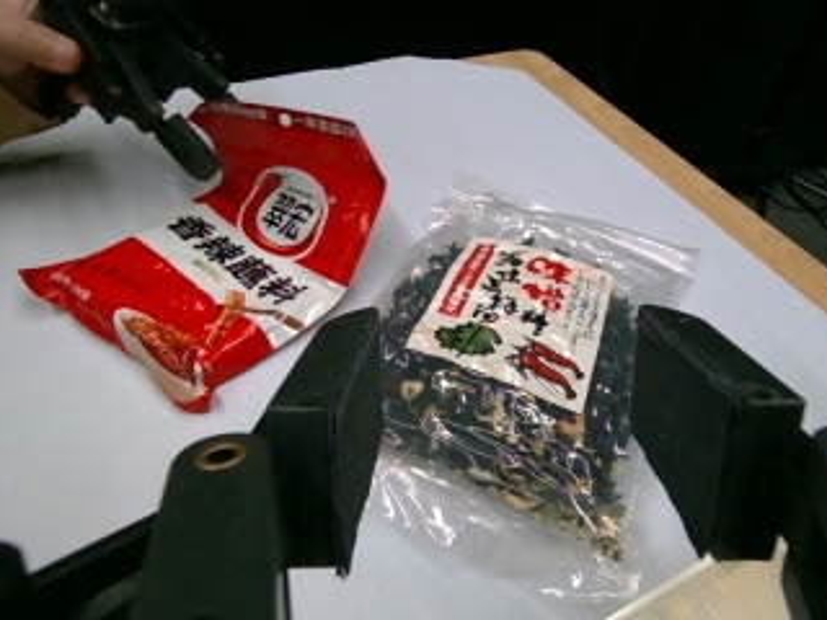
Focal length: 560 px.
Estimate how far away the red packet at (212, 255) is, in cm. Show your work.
Actual span ≈ 19.4 cm
Opposite edges: (114, 345), (356, 124)
Apparent span = √((356 - 114)² + (345 - 124)²) = 328 px
Depth = focal length · actual span / apparent span = 560 · 19.4 / 328 = 33.1 cm
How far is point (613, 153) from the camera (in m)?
0.515
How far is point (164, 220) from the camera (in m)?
0.378
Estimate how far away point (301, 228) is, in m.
0.379
